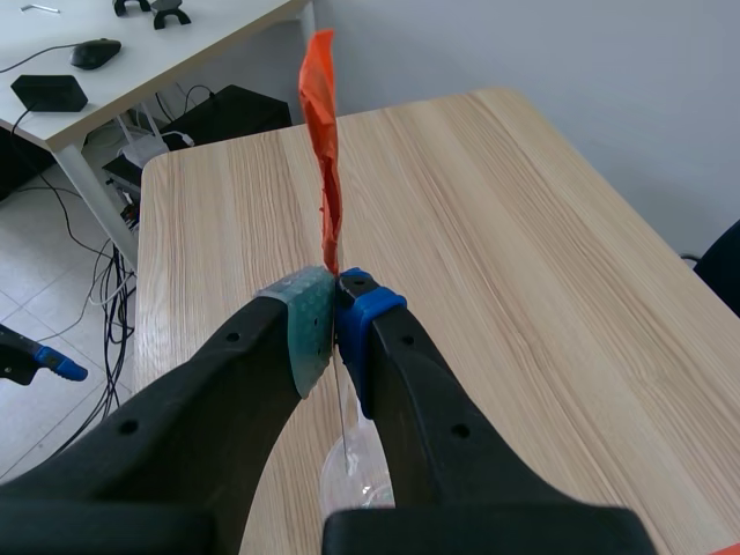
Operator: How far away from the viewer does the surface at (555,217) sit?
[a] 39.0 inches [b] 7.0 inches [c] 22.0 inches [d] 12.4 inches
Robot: c
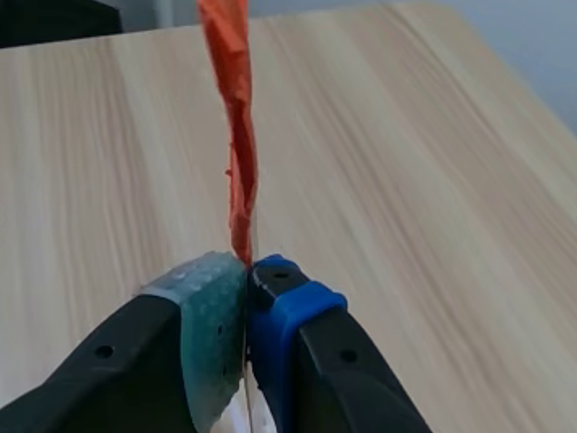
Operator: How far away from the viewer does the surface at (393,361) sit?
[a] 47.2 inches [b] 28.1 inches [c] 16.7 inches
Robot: c
